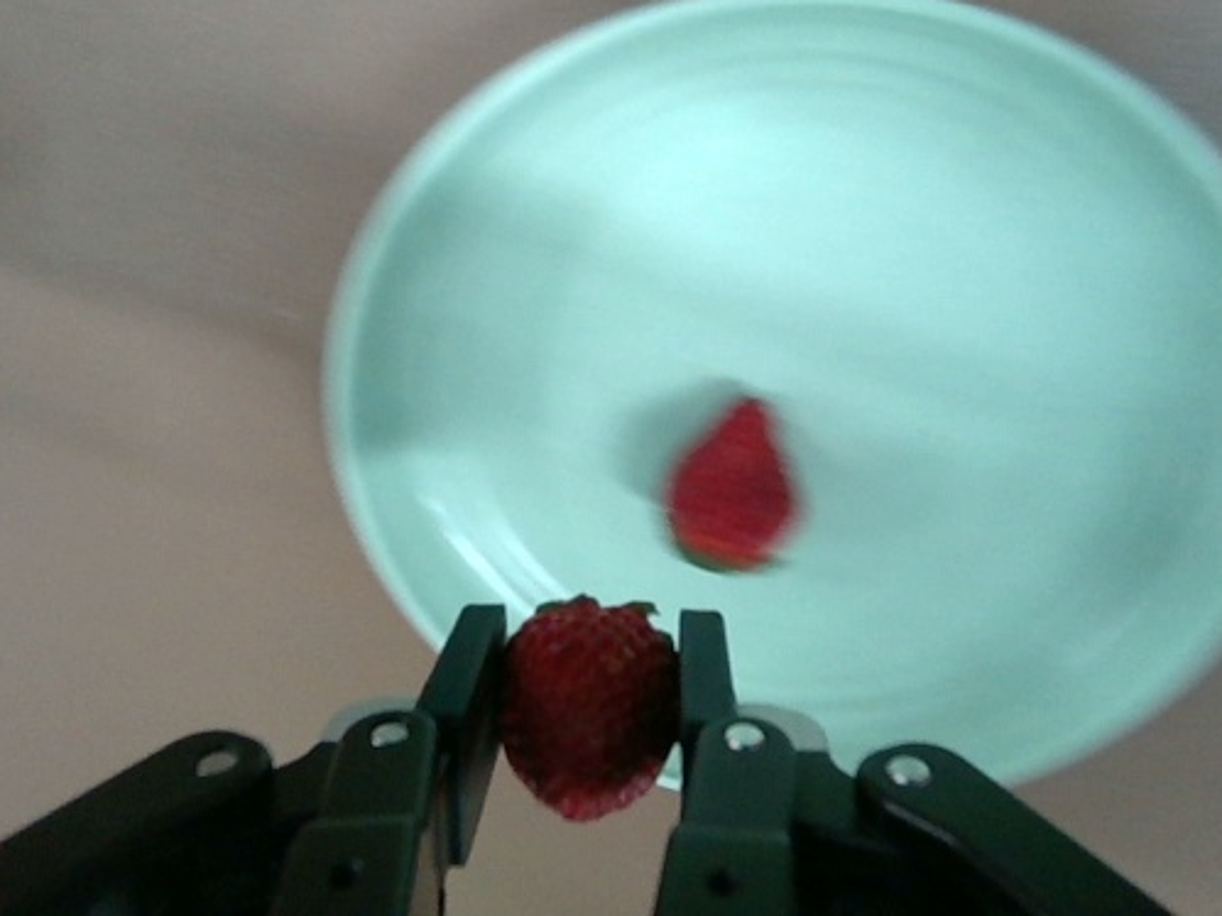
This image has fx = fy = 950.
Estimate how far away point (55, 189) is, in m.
0.22
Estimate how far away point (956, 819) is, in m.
0.10
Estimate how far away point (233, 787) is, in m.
0.11
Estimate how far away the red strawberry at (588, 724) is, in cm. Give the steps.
Real size ~ 3.1 cm
Edges: (581, 820), (598, 602)
Apparent size = sqrt((598 - 581)**2 + (820 - 602)**2) = 219 px
Distance from the camera = focal length * real size / apparent size = 950 * 3.1 / 219 = 13.4 cm
